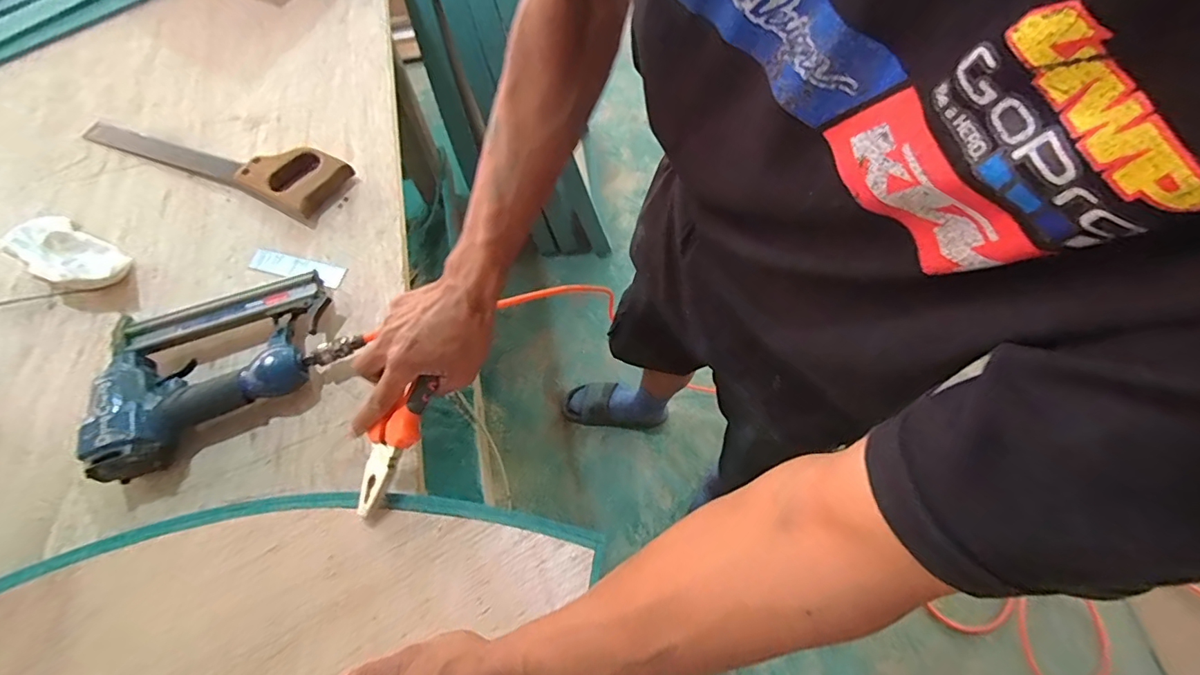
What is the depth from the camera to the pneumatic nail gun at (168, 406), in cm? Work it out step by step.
Opposite edges: (75, 452), (331, 301)
Physical size across the line of sight ≈ 30.9 cm
Size in the image = √((331 − 75)² + (452 − 301)²) = 297 px
Focal length ≈ 510 px
Depth = focal length × physical size / size in the image = 510 × 30.9 / 297 = 53.1 cm
